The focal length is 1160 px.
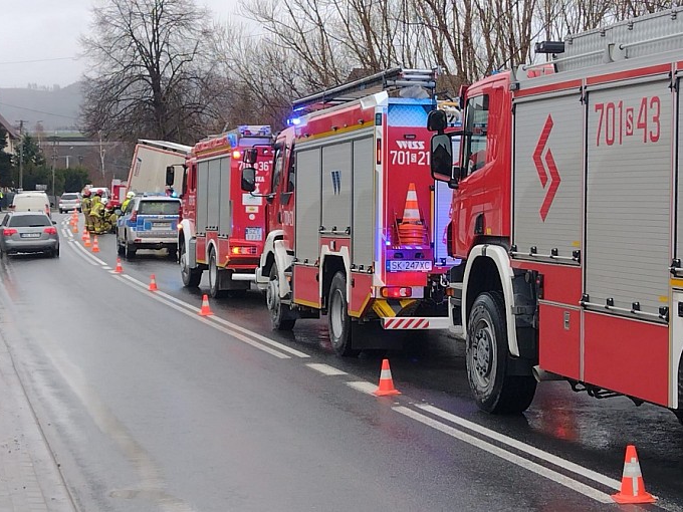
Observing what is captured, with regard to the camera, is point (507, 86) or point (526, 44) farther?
point (526, 44)

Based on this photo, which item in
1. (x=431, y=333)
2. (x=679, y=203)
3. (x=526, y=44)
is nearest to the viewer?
(x=679, y=203)

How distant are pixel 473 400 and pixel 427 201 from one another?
296cm

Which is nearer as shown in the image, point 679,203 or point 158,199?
point 679,203

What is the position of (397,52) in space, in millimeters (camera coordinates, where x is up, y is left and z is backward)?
(4531, -1242, -25775)

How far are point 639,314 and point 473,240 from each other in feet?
9.86

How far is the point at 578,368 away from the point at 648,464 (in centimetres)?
89

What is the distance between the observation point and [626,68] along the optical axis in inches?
319

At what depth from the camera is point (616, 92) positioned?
325 inches

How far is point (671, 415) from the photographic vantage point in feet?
34.1

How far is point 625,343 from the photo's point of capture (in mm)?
8107

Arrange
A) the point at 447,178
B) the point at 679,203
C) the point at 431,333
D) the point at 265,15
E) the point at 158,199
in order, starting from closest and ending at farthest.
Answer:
the point at 679,203, the point at 447,178, the point at 431,333, the point at 265,15, the point at 158,199

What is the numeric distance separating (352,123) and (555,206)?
5.32m

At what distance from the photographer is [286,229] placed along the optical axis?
1715 cm

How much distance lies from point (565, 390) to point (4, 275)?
66.8 feet

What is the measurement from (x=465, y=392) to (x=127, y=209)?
2783 centimetres

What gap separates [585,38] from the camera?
31.0 feet

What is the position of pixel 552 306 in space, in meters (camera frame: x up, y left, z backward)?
(-0.40, -1.68, -9.18)

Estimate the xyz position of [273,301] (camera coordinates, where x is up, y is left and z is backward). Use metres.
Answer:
(-0.70, 1.03, -17.66)

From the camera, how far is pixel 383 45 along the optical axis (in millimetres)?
25636

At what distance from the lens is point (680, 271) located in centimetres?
743

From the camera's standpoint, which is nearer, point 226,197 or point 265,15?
point 226,197

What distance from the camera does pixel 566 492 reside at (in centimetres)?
741
